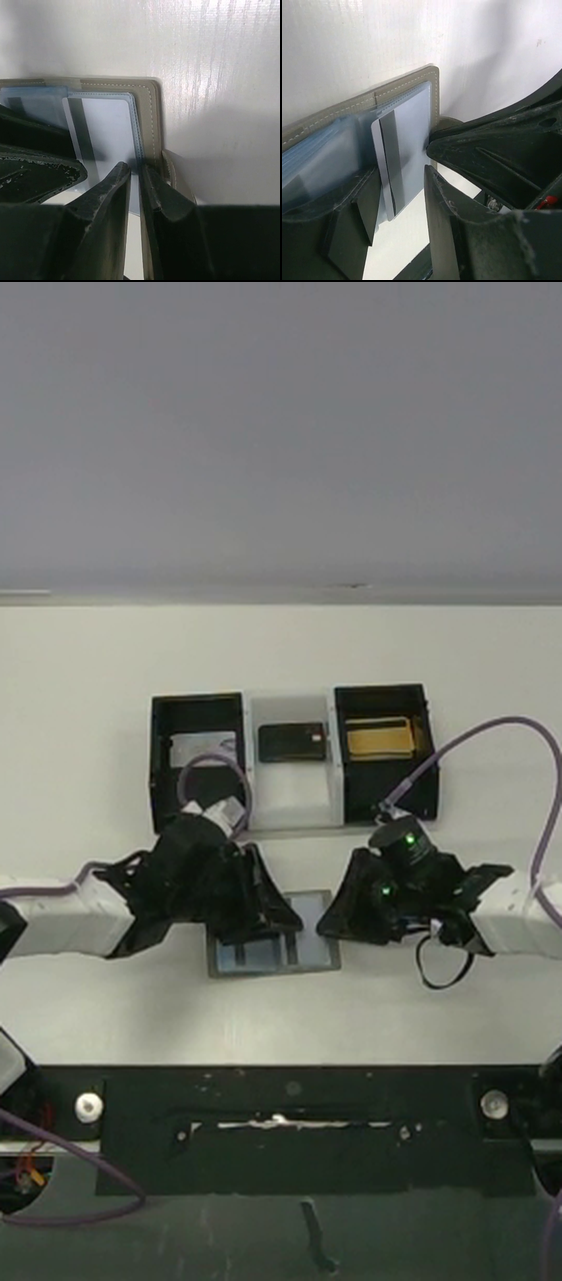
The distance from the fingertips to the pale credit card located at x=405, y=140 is 19 mm.
